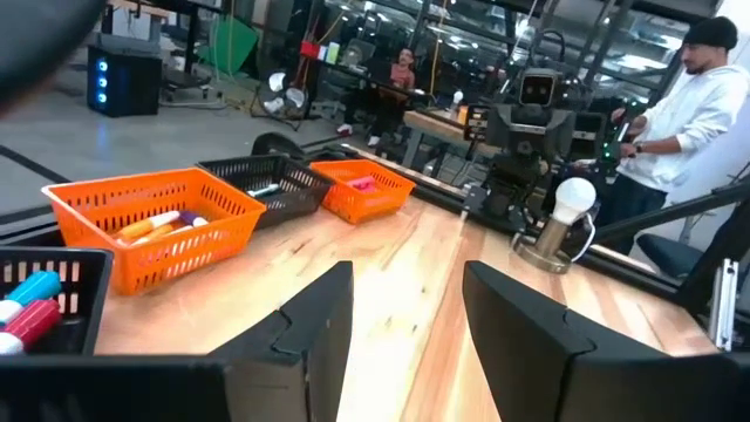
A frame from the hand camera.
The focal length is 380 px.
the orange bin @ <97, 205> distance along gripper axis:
9.0 inches
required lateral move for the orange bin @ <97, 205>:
Left
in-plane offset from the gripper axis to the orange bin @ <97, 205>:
10.5 inches left, then 2.2 inches down
